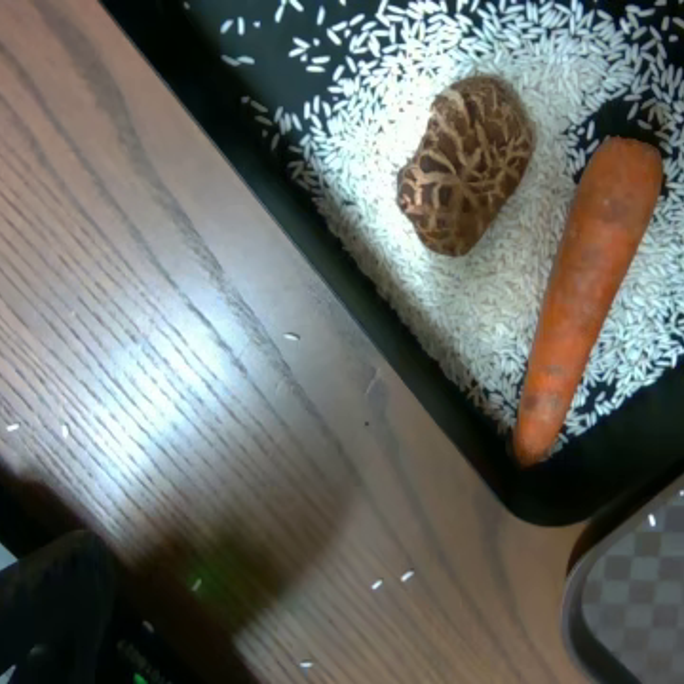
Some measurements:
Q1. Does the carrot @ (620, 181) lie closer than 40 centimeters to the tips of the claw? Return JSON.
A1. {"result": true}

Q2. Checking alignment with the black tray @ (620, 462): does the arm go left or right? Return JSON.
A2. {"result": "right"}

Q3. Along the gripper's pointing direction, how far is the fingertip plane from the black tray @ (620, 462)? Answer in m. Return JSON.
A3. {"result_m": 0.142}

